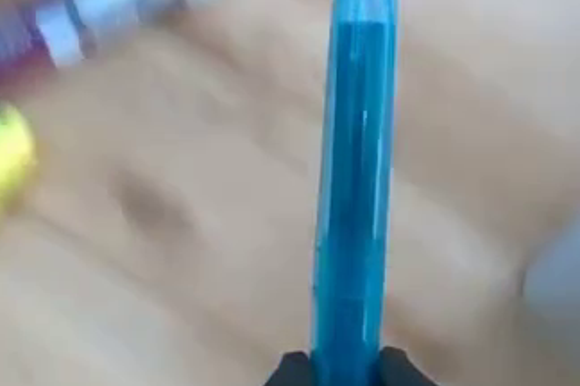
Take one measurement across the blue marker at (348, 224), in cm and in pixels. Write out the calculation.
Real size ~ 1.1 cm
Edge pixels: (317, 223), (385, 227)
Apparent size = sqrt((385 - 317)**2 + (227 - 223)**2) = 68 px
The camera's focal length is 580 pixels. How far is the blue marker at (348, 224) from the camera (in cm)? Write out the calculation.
Distance = focal length * real size / apparent size = 580 * 1.1 / 68 = 9.4 cm
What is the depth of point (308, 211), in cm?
24.6
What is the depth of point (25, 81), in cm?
24.3
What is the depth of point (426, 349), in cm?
24.6
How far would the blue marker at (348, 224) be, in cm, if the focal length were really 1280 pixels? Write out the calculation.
Distance = focal length * real size / apparent size = 1280 * 1.1 / 68 = 20.7 cm
